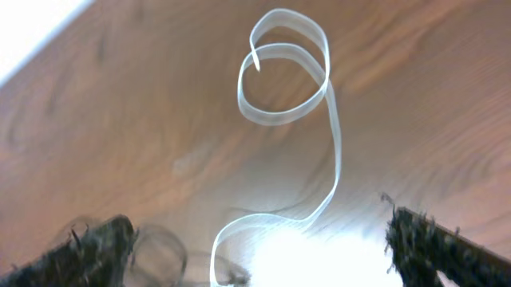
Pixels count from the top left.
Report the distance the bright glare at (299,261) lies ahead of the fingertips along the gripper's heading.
197 millimeters.

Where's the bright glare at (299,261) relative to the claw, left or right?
Right.

